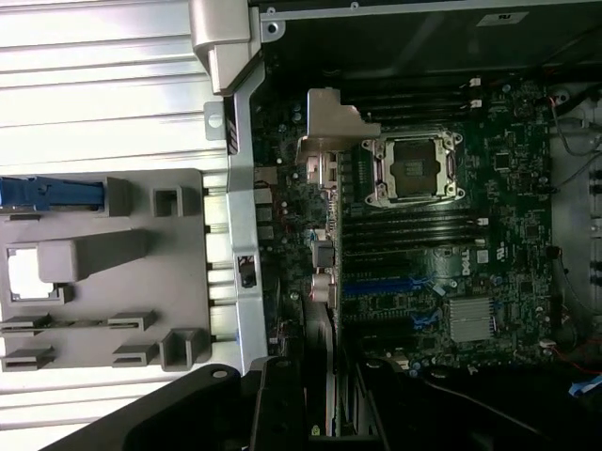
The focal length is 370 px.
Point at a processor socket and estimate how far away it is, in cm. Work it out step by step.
Position in the image: (415, 162)
Opposite edges: (373, 171), (455, 166)
Size in pixels = sqrt((455 - 373)^2 + (171 - 166)^2) = 82 px
Real size ≈ 8.3 cm
Distance from the camera = focal length * real size / size in pixels = 370 * 8.3 / 82 = 37.5 cm
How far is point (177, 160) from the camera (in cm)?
38.7
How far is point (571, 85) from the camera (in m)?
0.39
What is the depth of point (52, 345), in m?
0.39
